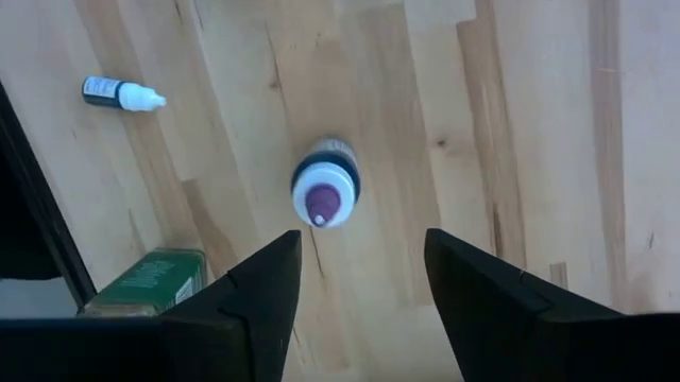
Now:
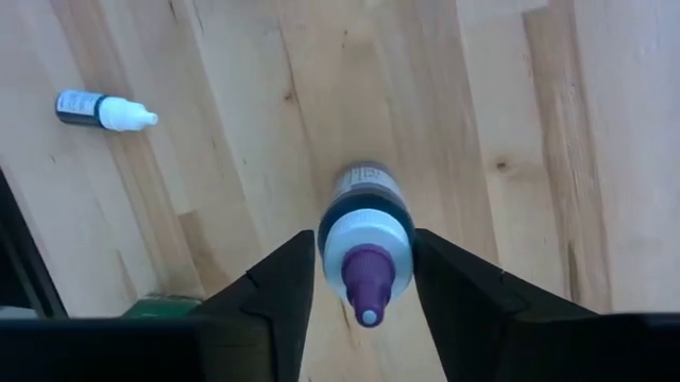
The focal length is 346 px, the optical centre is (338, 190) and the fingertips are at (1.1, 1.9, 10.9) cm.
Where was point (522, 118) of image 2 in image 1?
[457, 106]
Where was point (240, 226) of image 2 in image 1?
[232, 190]
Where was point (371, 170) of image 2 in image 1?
[337, 141]
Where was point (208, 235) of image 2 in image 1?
[206, 198]
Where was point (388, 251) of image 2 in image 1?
[338, 189]
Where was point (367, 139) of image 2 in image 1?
[335, 118]
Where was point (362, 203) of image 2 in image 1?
[328, 158]
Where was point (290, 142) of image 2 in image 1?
[274, 121]
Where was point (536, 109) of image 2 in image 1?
[467, 99]
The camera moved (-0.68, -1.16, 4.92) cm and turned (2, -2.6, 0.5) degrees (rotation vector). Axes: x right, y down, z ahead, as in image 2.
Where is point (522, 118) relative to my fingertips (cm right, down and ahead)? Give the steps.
Same point in image 1: (457, 106)
Lens distortion: small
Corrected for the turn = (457, 106) rotated by (-2, 2.6, -0.5) degrees = (473, 116)
Parallax in x = 473 − 522 = -49 px
Pixels from centre = 473 − 338 = 135 px
Depth = (focal length × move right − pixels from centre × move ahead) ÷ parallax = (346 × (-0.68) − 135 × 4.92) ÷ (-49) = (-235.28 − 664.2) ÷ (-49) = -899.48 ÷ (-49) = 18.4 cm
Right of the camera = (x − centre x) × depth ÷ focal length = (522 − 338) × 18.4 ÷ 346 = 9.8 cm
Down from the camera = (y − centre y) × depth ÷ focal length = (118 − 190) × 18.4 ÷ 346 = -3.8 cm
Offset = (right, down, depth) − fingertips = (9.8, -3.8, 18.4) − (1.1, 1.9, 10.9) = (8.7, -5.7, 7.5) cm
Is that point where the fingertips would close? no
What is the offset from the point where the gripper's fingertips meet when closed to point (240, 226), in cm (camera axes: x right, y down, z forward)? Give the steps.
Same point in image 1: (232, 190)
Lens distortion: small
Corrected for the turn = (232, 190) rotated by (-2, 2.6, -0.5) degrees = (249, 203)
Parallax in y = 203 − 226 = -23 px
Pixels from centre = 203 − 190 = 13 px
Depth = (focal length × move down − pixels from centre × move ahead) ÷ parallax = (346 × (-1.16) − 13 × 4.92) ÷ (-23) = (-401.36 − 63.96) ÷ (-23) = -465.32 ÷ (-23) = 20.2 cm
Right of the camera = (x − centre x) × depth ÷ focal length = (240 − 338) × 20.2 ÷ 346 = -5.7 cm
Down from the camera = (y − centre y) × depth ÷ focal length = (226 − 190) × 20.2 ÷ 346 = 2.1 cm
Offset = (right, down, depth) − fingertips = (-5.7, 2.1, 20.2) − (1.1, 1.9, 10.9) = (-6.8, 0.2, 9.3) cm
Is that point where the fingertips would close? no
